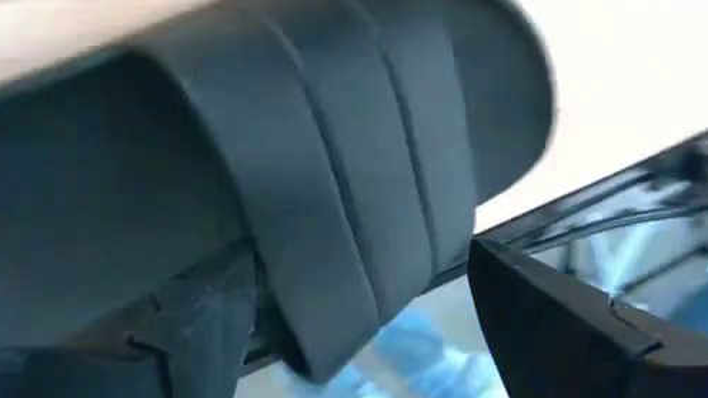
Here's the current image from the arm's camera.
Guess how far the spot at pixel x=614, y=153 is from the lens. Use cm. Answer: 26.9 cm.
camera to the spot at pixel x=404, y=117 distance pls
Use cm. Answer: 13.1 cm.
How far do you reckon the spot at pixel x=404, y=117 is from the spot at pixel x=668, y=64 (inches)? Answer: 8.0 in.
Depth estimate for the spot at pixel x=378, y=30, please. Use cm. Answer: 12.1 cm.
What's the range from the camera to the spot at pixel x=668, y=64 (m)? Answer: 0.254 m.
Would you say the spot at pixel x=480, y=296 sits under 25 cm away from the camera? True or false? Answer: True.
